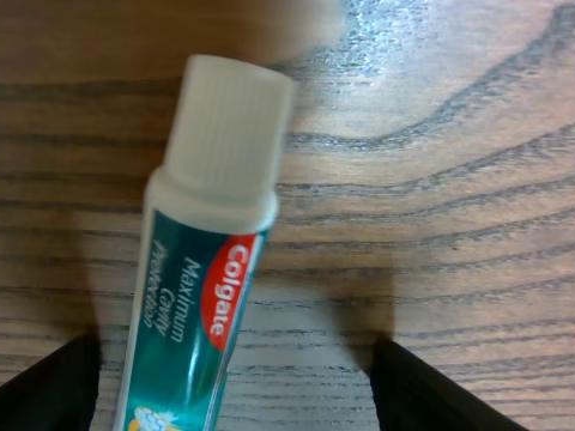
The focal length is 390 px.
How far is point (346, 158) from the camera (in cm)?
7.6
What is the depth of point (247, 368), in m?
0.10
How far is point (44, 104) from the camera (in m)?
0.07
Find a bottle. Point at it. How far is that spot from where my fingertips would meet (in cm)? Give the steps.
Where the fingertips would meet: pixel (233, 354), depth ≈ 9.5 cm
Bottle: pixel (210, 204), depth ≈ 6.6 cm
Forward = object depth − fingertip depth = 6.6 − 9.5 = -2.9 cm
Right of the fingertips ≈ -0.4 cm
Down from the fingertips ≈ -3.6 cm
Distance = √(forward² + right² + down²) = √((-2.9)² + (-0.4)² + (-3.6)²) = 4.6 cm
